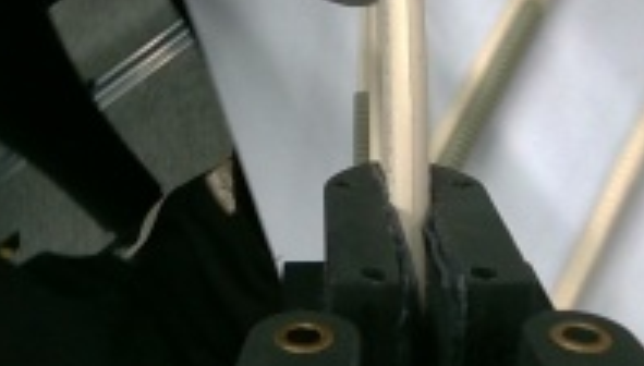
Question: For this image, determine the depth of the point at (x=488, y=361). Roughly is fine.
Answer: The point at (x=488, y=361) sits 3 inches from the camera.

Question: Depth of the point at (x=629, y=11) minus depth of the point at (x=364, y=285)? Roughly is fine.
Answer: With the point at (x=364, y=285) set to zero depth, the point at (x=629, y=11) sits at 6 inches.

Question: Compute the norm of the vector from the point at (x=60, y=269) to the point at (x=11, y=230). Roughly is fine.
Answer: The point at (x=60, y=269) and the point at (x=11, y=230) sit about 52 inches from each other.

